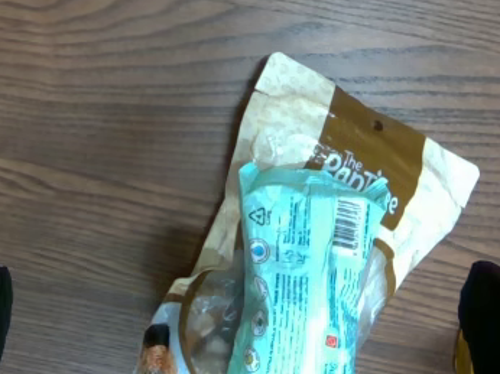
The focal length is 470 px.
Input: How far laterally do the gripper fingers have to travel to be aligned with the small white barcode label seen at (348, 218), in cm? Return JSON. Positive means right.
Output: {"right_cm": 6.4}
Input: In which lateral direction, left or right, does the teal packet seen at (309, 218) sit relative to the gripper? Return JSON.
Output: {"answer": "right"}
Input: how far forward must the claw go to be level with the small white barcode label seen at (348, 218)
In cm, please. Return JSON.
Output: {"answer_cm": 12.4}
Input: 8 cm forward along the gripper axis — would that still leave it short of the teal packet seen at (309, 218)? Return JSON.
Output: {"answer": true}
